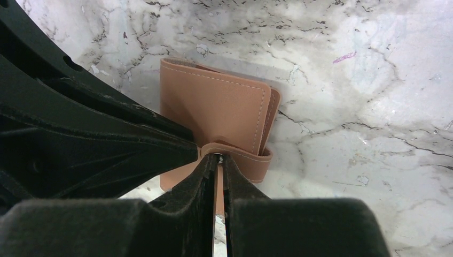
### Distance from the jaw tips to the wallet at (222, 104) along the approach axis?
~0.8in

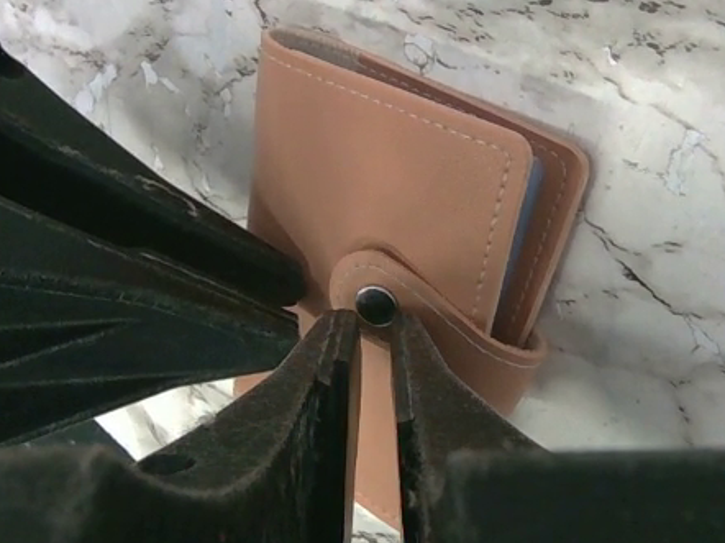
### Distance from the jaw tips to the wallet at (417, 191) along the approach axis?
~0.7in

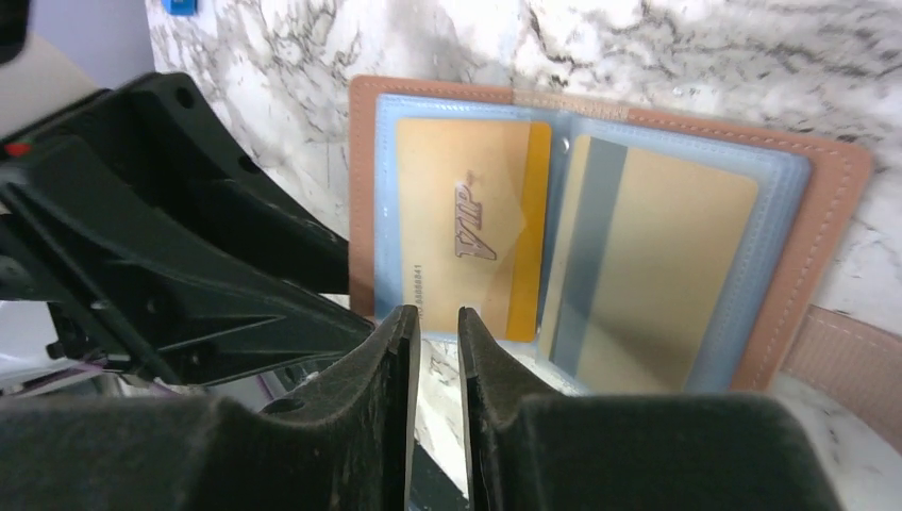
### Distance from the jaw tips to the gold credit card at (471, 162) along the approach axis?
~1.8in

